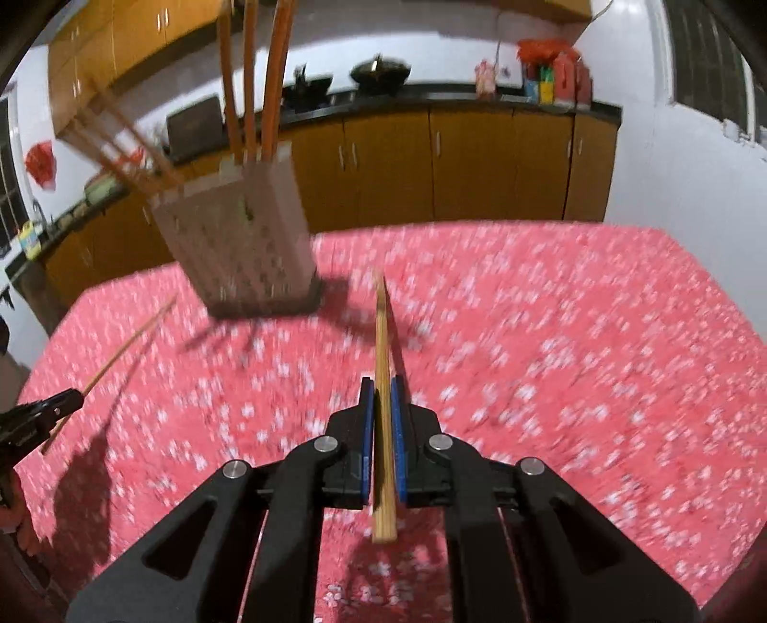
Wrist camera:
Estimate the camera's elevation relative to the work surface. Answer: 17.1 centimeters.
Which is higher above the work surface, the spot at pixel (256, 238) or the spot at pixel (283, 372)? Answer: The spot at pixel (256, 238).
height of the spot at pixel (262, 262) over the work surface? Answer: 6.0 centimeters.
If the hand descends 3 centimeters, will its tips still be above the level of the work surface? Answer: Yep.
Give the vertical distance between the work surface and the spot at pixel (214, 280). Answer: 4.8 centimeters.
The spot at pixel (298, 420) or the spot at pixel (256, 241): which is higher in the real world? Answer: The spot at pixel (256, 241).
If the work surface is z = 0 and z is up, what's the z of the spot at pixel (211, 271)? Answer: 5.8 centimeters.
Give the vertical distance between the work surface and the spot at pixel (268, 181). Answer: 12.7 centimeters.
